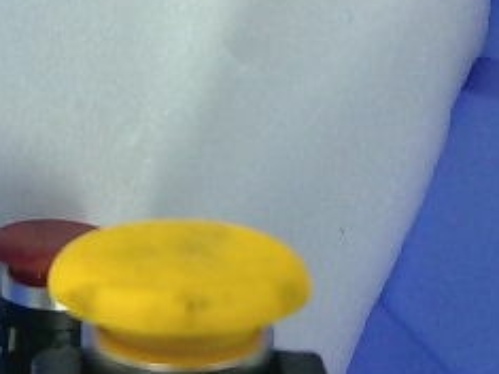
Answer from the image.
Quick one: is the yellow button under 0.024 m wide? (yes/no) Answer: No
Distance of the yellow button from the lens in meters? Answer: 0.149 m
